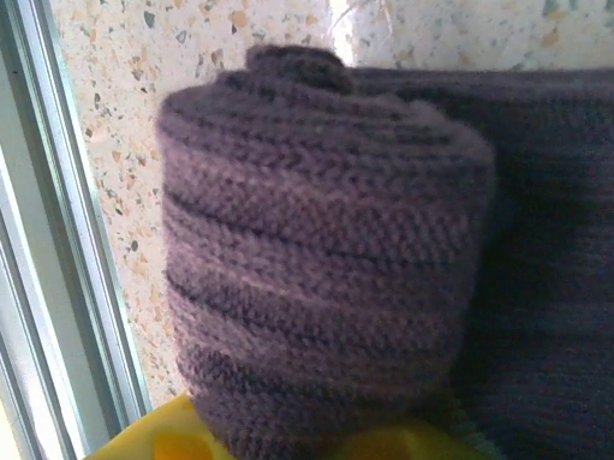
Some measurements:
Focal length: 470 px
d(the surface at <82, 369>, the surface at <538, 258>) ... 16.0cm.
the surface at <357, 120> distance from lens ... 5.5cm.
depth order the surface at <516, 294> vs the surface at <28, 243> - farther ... The surface at <28, 243>.
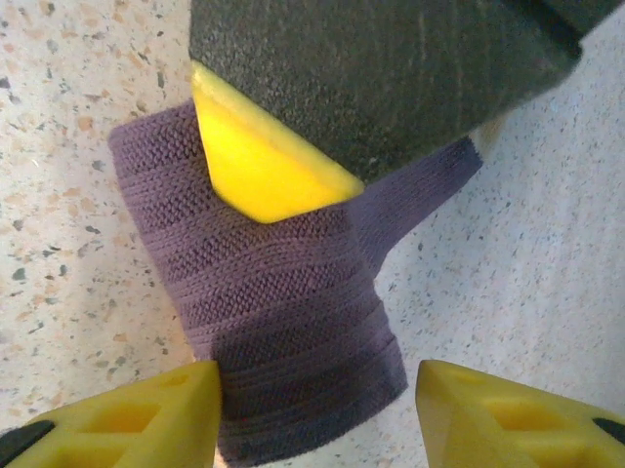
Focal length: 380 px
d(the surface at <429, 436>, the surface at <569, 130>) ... 24.3cm.
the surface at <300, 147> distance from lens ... 6.4cm.
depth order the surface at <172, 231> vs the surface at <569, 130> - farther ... The surface at <569, 130>.
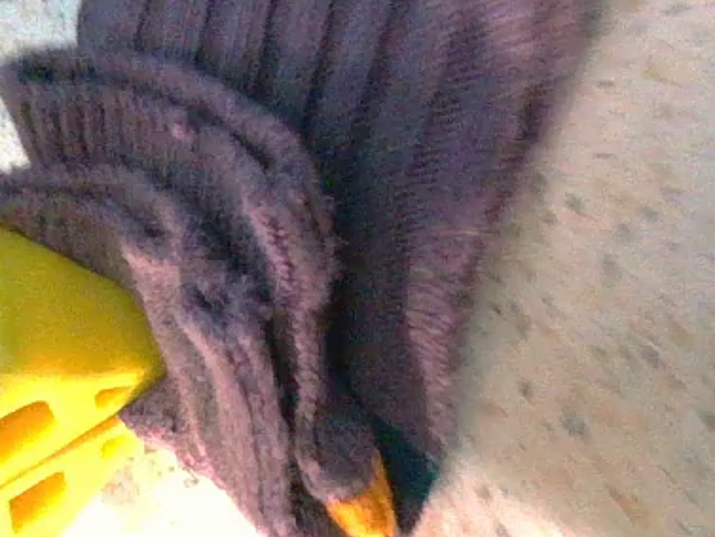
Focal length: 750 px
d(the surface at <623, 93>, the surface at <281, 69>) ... 5.2cm.
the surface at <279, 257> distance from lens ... 9.9cm.
